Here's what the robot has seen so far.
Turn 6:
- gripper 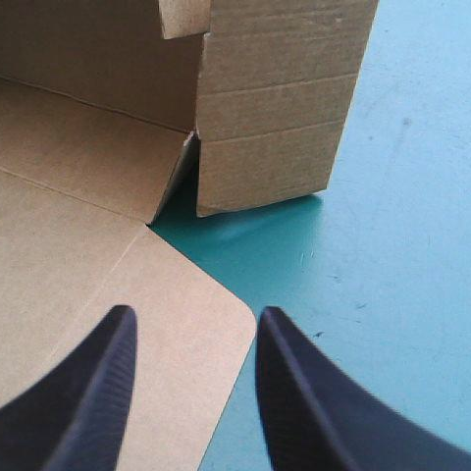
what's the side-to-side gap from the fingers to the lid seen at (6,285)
4.6 inches left.
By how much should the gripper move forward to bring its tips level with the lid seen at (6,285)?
6.4 inches.
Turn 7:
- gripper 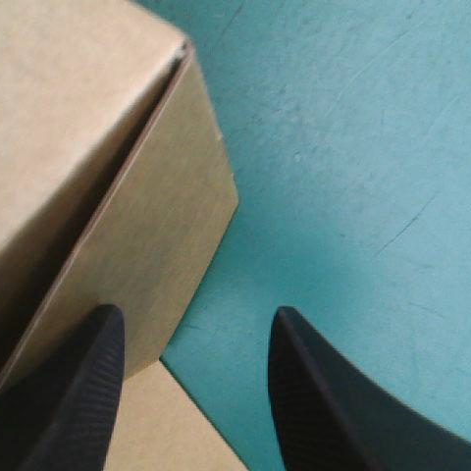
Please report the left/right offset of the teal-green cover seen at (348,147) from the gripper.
3.3 inches right.
